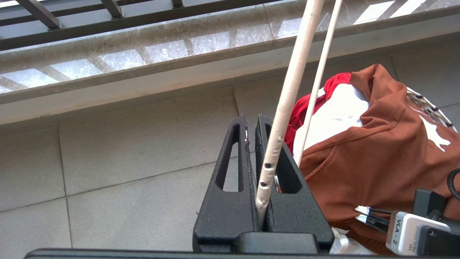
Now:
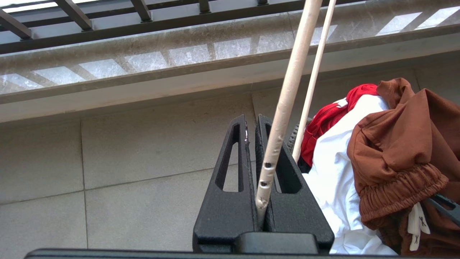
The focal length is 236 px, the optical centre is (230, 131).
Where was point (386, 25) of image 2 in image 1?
[362, 14]
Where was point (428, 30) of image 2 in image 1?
[400, 17]
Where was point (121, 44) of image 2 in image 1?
[93, 43]
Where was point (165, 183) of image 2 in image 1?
[150, 184]
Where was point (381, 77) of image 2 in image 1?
[359, 66]
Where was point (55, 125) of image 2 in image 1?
[30, 130]
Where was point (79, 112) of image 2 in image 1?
[55, 115]
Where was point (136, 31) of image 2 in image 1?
[107, 28]
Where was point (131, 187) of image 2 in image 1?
[115, 190]
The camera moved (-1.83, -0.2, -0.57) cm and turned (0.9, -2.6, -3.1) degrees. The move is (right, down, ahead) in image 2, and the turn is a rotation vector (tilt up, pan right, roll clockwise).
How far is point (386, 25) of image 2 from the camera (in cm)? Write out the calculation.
Match in image 1: (362, 14)
Lens distortion: small
With the camera's turn undone = (362, 14) rotated by (-0.9, 2.6, 3.1) degrees = (382, 23)
Parallax in x = 382 − 386 = -4 px, too small to triangulate
Depth by eye ≈ 56.4 cm
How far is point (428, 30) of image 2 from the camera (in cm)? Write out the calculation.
Match in image 1: (400, 17)
Lens distortion: small
With the camera's turn undone = (400, 17) rotated by (-0.9, 2.6, 3.1) degrees = (422, 27)
Parallax in x = 422 − 428 = -6 px, too small to triangulate
Depth by eye ≈ 56.5 cm
